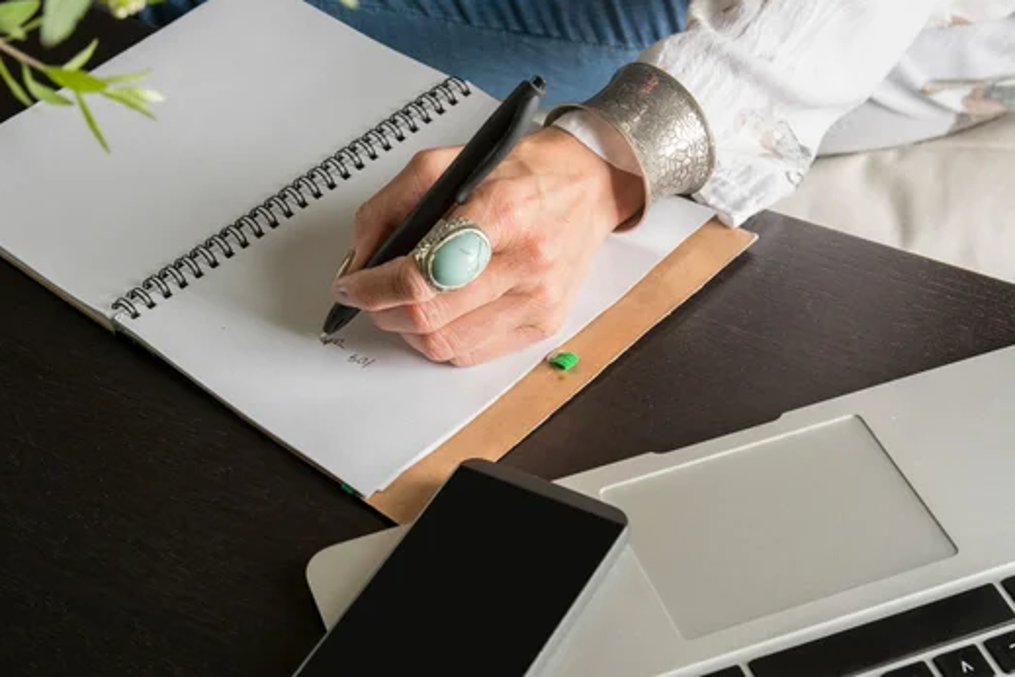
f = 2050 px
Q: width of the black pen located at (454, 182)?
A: Maybe 1.3 cm.
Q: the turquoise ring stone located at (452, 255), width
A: 2.5 cm or so.
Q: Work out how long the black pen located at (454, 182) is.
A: 13.3 cm or so.
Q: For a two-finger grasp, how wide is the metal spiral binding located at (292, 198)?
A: It measures about 1.2 cm.
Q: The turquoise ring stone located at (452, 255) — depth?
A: I'd estimate 78.4 cm.
